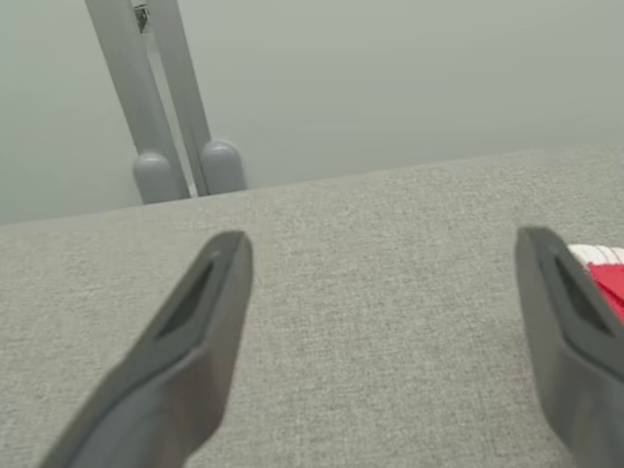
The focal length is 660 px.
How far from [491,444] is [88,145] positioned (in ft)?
1.882

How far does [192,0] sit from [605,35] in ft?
1.368

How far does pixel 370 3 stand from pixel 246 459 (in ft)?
1.632

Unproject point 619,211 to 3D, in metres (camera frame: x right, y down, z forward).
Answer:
(0.157, -0.011, 0.327)

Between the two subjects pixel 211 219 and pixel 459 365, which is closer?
pixel 459 365

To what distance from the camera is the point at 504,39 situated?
0.655 m

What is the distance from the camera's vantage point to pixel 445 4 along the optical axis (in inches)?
24.79

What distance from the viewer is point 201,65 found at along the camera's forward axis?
0.659 metres

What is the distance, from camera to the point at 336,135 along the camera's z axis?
71.4cm

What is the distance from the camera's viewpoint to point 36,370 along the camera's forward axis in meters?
0.286

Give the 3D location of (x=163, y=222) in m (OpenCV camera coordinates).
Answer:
(-0.082, -0.007, 0.376)

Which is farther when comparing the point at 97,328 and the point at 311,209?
the point at 311,209

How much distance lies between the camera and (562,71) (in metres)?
0.677

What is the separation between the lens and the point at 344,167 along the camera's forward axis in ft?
2.410

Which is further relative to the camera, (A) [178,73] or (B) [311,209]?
(A) [178,73]

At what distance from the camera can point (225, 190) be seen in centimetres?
73.4

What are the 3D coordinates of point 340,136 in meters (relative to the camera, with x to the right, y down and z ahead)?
(0.032, -0.106, 0.714)

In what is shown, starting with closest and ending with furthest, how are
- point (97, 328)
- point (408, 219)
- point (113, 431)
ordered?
point (113, 431), point (97, 328), point (408, 219)

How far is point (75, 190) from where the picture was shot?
2.385ft

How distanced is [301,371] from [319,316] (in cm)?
3.2

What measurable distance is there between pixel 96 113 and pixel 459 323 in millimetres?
511

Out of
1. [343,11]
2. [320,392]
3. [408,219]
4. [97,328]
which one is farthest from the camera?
[343,11]

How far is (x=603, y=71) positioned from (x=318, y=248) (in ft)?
1.624
